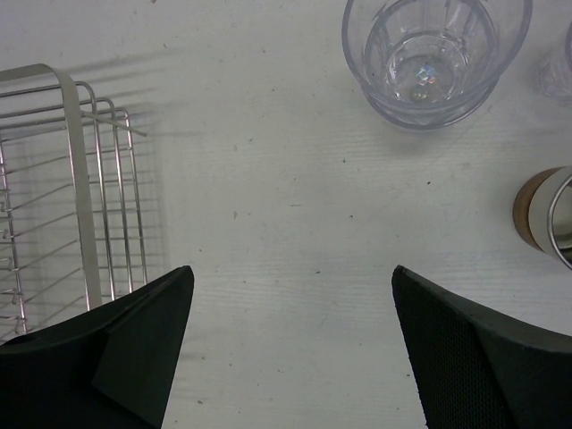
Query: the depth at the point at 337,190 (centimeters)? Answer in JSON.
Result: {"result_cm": 31.8}
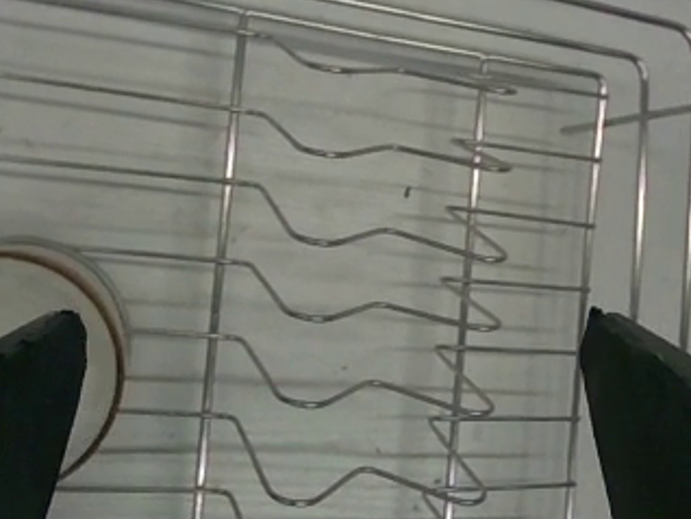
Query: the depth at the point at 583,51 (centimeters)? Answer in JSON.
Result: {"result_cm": 41.8}
